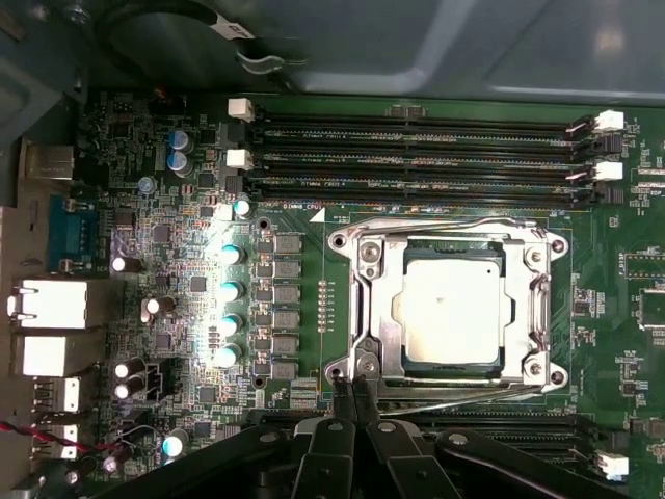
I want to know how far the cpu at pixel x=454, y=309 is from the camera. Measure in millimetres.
170 mm

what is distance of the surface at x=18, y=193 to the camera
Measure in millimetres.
147 mm

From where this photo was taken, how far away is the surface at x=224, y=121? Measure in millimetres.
179 mm

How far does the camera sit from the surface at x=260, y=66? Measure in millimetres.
159 mm

